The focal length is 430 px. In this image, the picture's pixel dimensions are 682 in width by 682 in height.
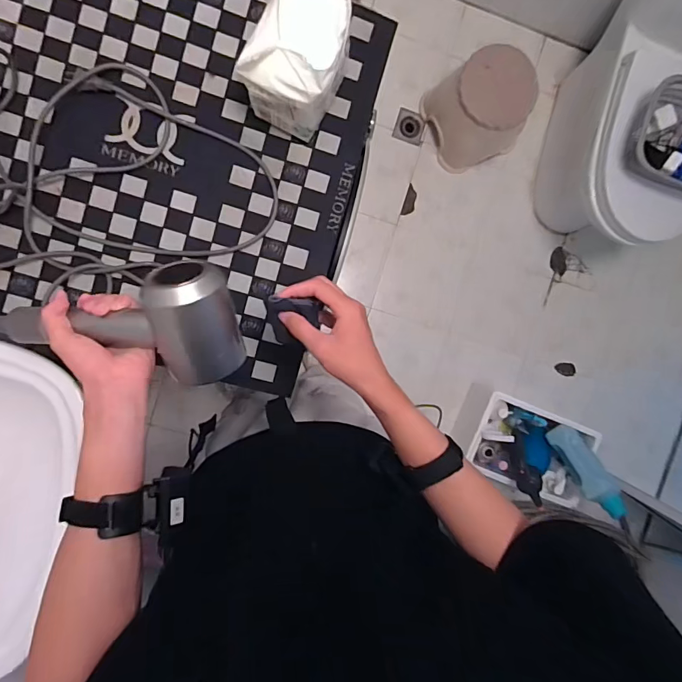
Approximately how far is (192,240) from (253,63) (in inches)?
9.82

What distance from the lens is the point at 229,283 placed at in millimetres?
642

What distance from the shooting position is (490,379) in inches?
63.99

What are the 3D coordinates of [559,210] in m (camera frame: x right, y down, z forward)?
(0.819, -0.487, 1.618)

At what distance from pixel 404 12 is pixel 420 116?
1.161 ft

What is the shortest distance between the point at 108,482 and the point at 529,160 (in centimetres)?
180.0

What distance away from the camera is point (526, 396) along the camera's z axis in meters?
1.69

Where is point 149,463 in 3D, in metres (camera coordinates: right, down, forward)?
(-0.659, 0.422, 1.491)

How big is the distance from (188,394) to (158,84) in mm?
1049

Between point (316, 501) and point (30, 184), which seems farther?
point (30, 184)

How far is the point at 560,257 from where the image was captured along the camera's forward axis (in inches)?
66.46

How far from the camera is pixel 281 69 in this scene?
53.0 cm

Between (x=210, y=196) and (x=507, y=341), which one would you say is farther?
(x=507, y=341)

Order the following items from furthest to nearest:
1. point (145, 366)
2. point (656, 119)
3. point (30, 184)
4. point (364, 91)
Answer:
point (656, 119), point (364, 91), point (30, 184), point (145, 366)

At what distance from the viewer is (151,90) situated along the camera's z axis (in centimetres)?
61.5

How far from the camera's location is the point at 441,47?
5.186 ft

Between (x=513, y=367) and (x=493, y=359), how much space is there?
0.293 feet

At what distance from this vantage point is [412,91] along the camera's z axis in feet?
5.41

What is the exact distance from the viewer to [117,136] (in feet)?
2.01

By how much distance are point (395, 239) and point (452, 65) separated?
684 mm

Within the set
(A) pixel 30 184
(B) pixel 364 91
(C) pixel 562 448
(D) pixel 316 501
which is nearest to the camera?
(D) pixel 316 501

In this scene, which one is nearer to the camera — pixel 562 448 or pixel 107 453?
pixel 107 453

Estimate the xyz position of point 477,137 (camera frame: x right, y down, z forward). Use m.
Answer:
(0.488, -0.730, 1.551)
